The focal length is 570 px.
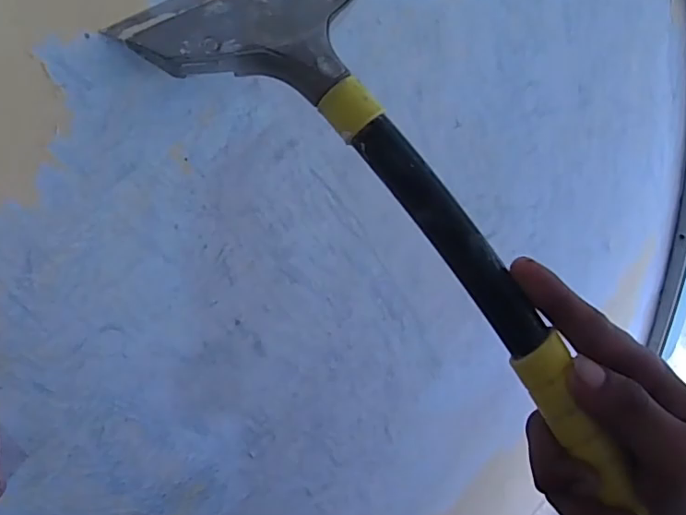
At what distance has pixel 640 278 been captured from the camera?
37.26 inches

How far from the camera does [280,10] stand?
0.716 feet

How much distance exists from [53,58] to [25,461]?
0.212m

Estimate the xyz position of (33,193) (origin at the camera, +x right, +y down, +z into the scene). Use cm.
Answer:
(-12.3, -2.5, 20.2)

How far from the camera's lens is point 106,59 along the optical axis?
0.202 m

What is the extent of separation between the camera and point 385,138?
0.216 meters

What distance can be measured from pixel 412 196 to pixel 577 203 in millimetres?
424

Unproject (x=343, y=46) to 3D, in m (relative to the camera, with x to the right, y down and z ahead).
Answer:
(0.005, -0.107, 0.280)

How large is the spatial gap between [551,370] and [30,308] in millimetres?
222

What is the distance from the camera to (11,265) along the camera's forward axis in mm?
209

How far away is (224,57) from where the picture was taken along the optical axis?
205 mm

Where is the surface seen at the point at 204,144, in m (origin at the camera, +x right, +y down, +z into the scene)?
(-0.062, -0.052, 0.249)

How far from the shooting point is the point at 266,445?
380 mm

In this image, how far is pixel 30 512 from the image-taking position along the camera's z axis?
0.901 ft

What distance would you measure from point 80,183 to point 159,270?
0.062 metres

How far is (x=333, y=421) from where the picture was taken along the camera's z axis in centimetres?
42.1

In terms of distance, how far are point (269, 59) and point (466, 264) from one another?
4.30 inches

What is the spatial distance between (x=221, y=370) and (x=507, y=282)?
17.8 cm
